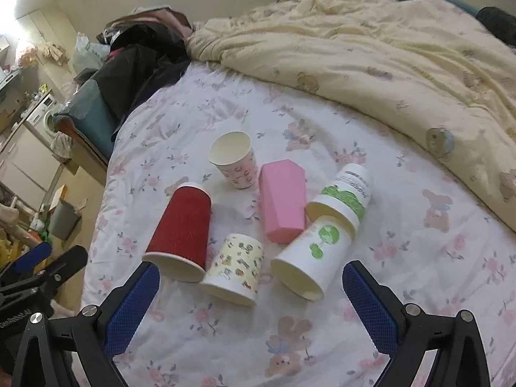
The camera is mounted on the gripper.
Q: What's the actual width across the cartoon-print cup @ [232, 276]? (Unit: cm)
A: 5.4 cm
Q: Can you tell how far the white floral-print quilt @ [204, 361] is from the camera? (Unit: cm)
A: 22.5 cm
